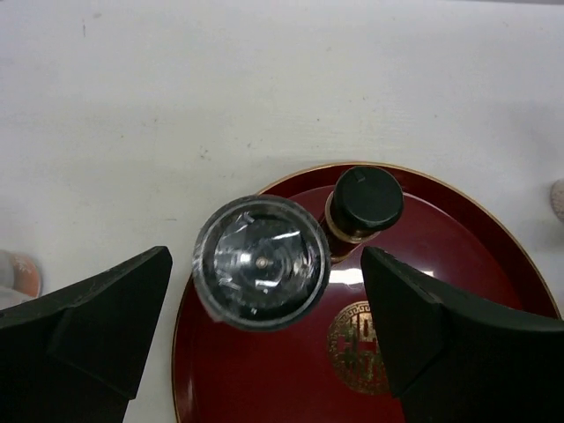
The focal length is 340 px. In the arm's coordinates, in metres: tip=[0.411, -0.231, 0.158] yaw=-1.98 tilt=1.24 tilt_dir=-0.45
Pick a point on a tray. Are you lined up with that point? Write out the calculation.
Tray: pixel (315, 370)
Spot straight below the gripper: (263, 257)
Gap right in the image: about 0.051 m
Gap up in the image: about -0.057 m
Image right, in the arm's axes = (cos(yaw), sin(yaw)) = (cos(-1.98), sin(-1.98)) = (-0.398, -0.917)
Image up, in the arm's axes = (-sin(yaw), cos(yaw)) = (0.917, -0.398)
Move = gap right * image right + gap up * image up = 0.051 * (-0.398, -0.917) + (-0.057) * (0.917, -0.398) = (-0.073, -0.024) m
Target = tip + move = (0.411, -0.231) + (-0.073, -0.024) = (0.338, -0.255) m
Distance to move = sqrt((-0.073)^2 + (-0.024)^2) = 0.077 m
Lined up (within 0.02 m)? 0.077 >= 0.02, so no
